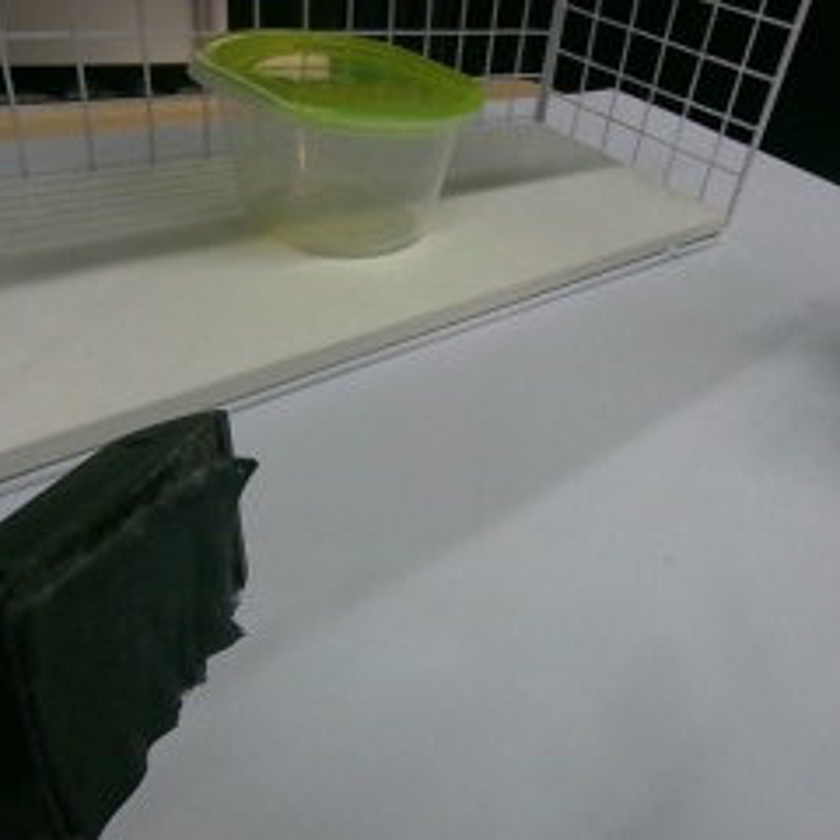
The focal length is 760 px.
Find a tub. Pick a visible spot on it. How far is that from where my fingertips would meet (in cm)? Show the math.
Where the fingertips would meet: at (596, 471), depth ≈ 11.4 cm
Tub: at (337, 145), depth ≈ 27.1 cm
Ahead = object depth - fingertip depth = 27.1 - 11.4 = 15.7 cm
Right of the fingertips ≈ -7.9 cm
Down from the fingertips ≈ -10.6 cm
Distance = sqrt(ahead^2 + right^2 + down^2) = sqrt(15.7^2 + (-7.9)^2 + (-10.6)^2) = 20.5 cm
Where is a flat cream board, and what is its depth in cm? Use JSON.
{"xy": [225, 334], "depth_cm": 25.0}
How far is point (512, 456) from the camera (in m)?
0.254
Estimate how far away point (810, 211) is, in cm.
51.8
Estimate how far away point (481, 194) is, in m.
0.387
